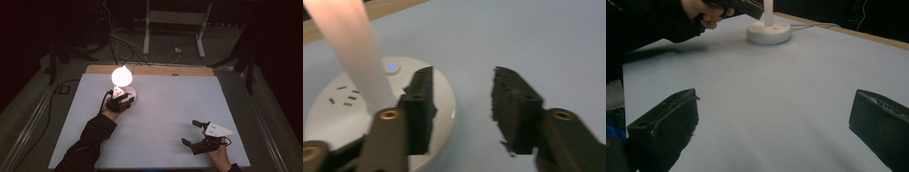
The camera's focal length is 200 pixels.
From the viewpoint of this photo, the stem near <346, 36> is 0.090 m away.
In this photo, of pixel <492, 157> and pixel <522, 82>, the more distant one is pixel <492, 157>.
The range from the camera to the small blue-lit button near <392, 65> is 0.179 m.
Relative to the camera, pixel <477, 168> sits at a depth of 0.158 m.
